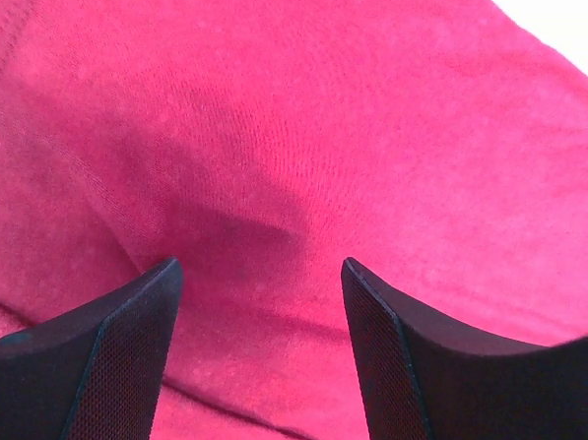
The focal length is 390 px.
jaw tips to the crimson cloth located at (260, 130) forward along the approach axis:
4.3 cm
